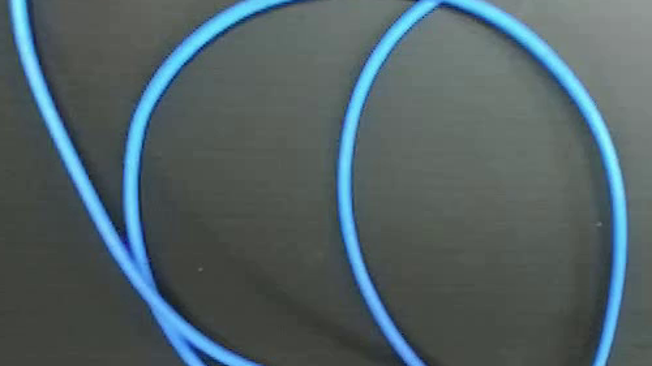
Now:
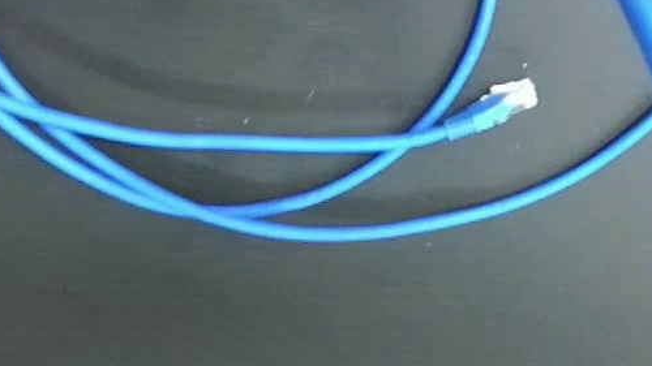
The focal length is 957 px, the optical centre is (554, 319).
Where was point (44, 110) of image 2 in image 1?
out of view
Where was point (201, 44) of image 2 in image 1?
[599, 345]
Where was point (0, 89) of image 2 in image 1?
out of view
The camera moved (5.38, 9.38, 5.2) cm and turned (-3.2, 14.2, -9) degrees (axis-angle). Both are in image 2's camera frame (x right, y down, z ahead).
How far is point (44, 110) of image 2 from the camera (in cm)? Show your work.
In image 1: out of view, so can't triangulate
Depth by eye ≈ 38.2 cm
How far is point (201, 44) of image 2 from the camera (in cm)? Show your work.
In image 1: (599, 345)
Lens distortion: small
With the camera's turn undone = (599, 345) rotated by (3.2, -14.2, 9) degrees = (360, 279)
Disparity in y = 279 − 44 = 235 px
Pixels from centre = 279 − 319 = -40 px
Depth = (focal length × move down − pixels from centre × move ahead) ÷ disparity = (957 × 9.38 − (-40) × 5.2) ÷ 235 = (8976.66 − (-208)) ÷ 235 = 9184.66 ÷ 235 = 39.1 cm
